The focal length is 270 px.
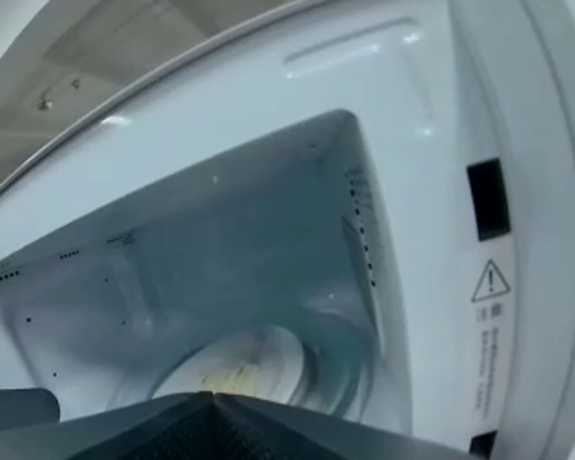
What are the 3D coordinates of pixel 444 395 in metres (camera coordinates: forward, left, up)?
(0.087, -0.059, -0.056)

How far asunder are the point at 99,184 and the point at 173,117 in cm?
3.7

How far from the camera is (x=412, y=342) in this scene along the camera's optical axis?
0.085 metres

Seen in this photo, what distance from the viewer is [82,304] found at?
254 millimetres

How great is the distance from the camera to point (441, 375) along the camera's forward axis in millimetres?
86

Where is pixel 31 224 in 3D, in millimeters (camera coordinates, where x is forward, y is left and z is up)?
(88, 111, 5)

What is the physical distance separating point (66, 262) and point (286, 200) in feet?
0.874

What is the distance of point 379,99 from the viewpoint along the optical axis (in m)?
0.074

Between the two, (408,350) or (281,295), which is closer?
(408,350)

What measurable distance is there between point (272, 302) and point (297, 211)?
127mm

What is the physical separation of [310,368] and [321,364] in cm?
1.2

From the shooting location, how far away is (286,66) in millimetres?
73

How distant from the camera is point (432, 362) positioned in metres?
0.085

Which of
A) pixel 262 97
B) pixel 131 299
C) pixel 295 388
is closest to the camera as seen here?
pixel 262 97

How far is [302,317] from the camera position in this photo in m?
0.338

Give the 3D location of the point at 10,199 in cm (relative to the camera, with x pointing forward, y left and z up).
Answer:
(8.7, 12.7, 1.8)

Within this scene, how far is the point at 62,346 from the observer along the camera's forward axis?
0.210 m

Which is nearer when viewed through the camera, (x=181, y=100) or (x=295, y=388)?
(x=181, y=100)

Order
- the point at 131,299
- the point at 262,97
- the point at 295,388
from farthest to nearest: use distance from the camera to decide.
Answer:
1. the point at 131,299
2. the point at 295,388
3. the point at 262,97

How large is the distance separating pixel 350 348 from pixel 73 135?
0.257 meters

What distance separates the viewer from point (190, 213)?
349 mm

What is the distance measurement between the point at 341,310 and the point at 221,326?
0.553 ft
